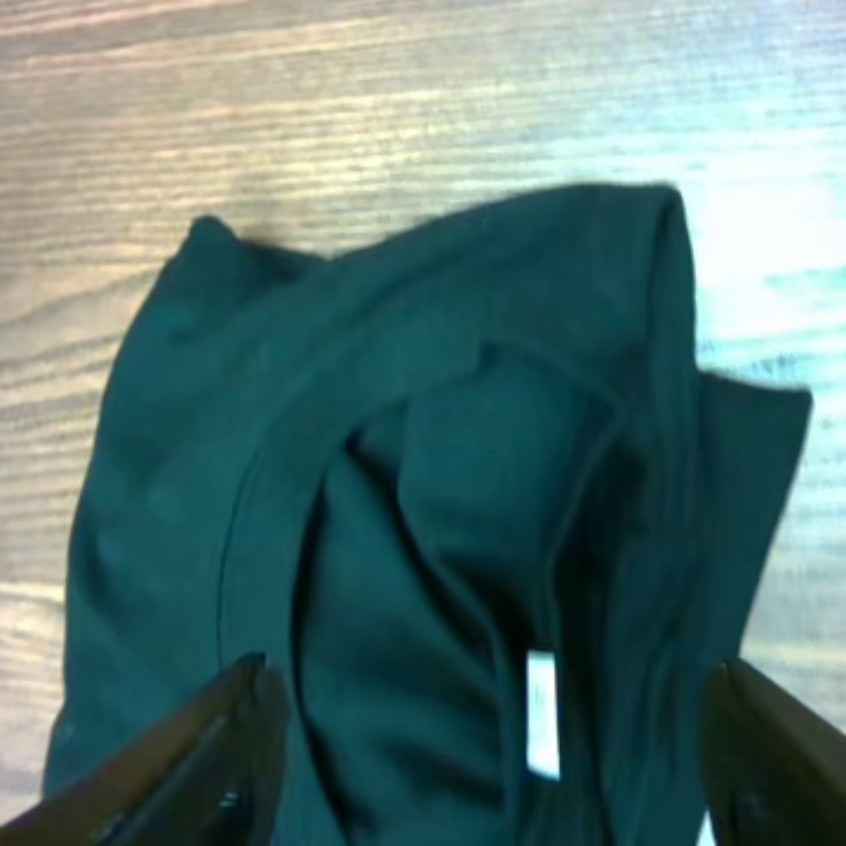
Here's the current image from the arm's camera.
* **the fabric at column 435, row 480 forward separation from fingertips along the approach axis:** 13.0 centimeters
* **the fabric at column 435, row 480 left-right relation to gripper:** left
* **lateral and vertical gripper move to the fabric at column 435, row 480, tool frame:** left 1.7 centimeters, then down 4.1 centimeters
